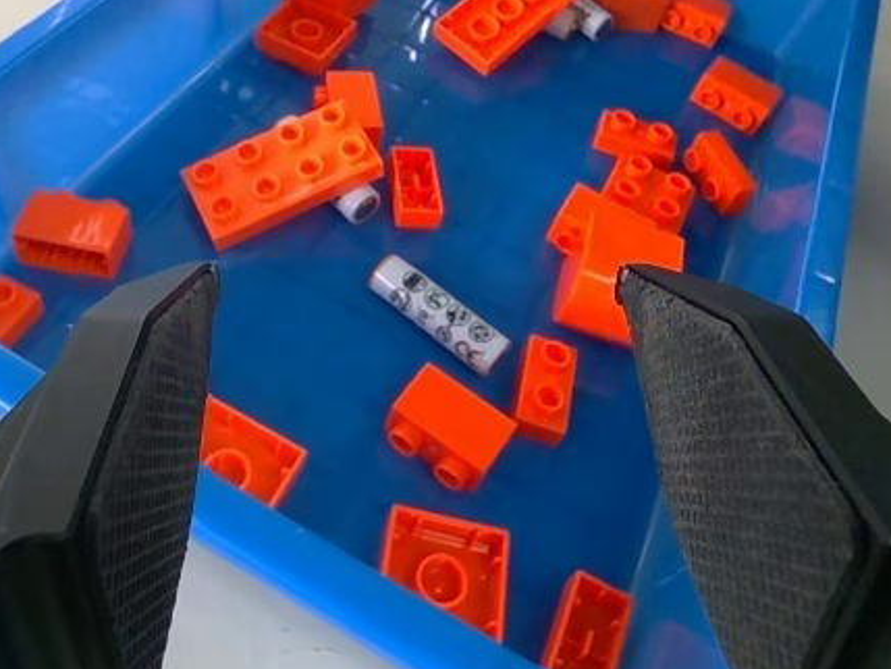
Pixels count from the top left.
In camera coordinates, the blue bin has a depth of 11.0 inches.
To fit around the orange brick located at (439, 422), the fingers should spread 1.2 inches.
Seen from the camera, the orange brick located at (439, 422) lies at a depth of 8.5 inches.
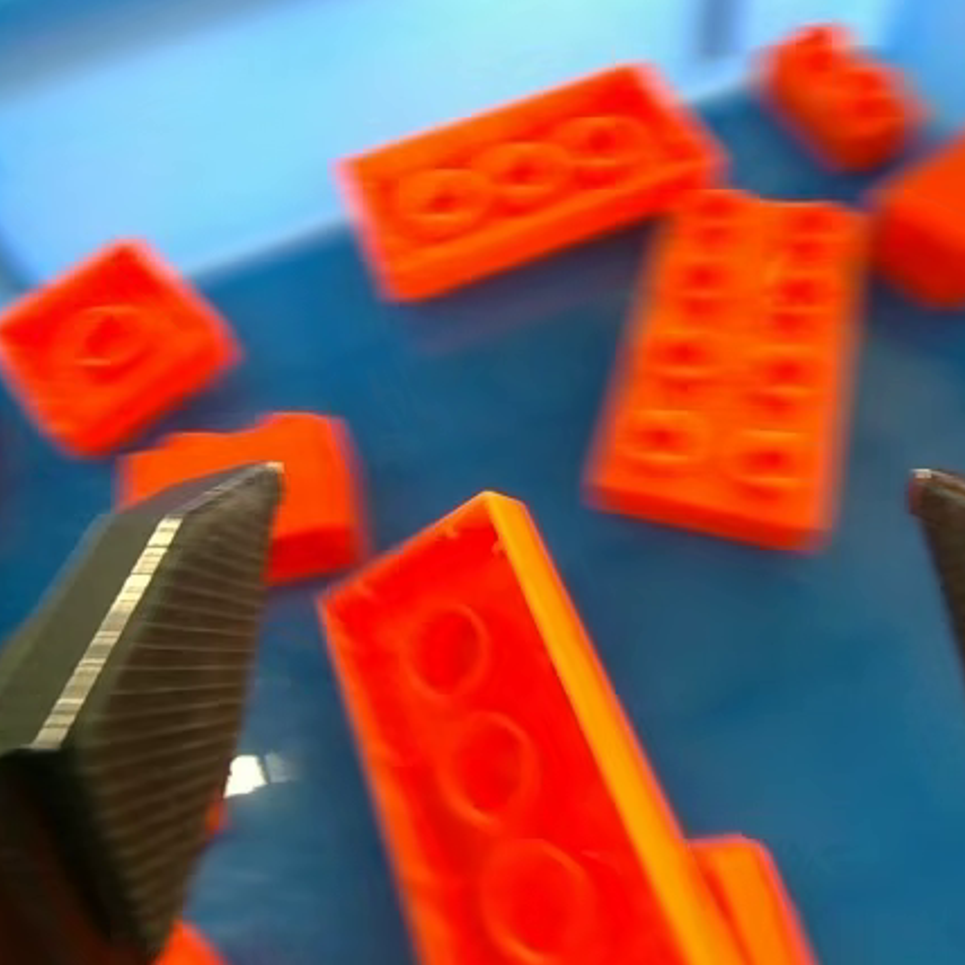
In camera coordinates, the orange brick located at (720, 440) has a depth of 5.4 inches.
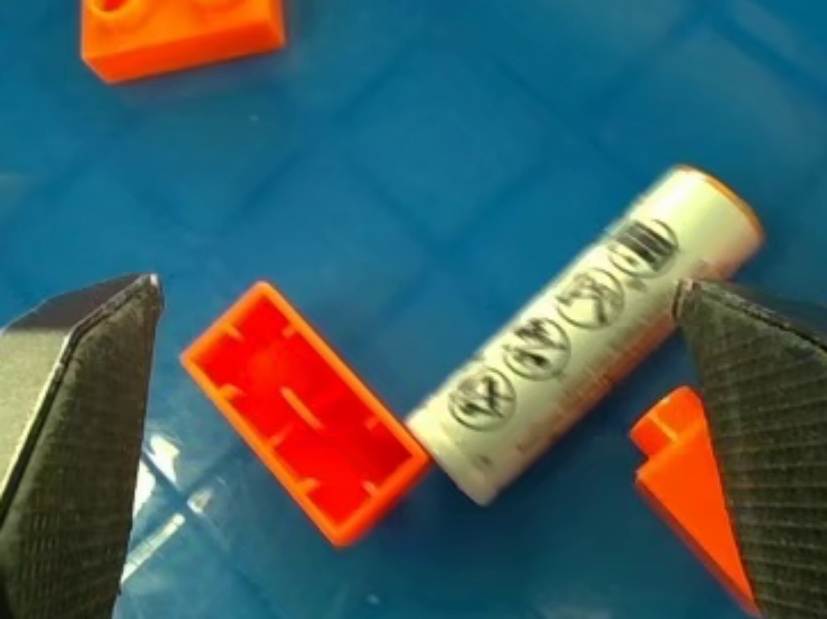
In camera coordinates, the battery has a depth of 4.3 inches.
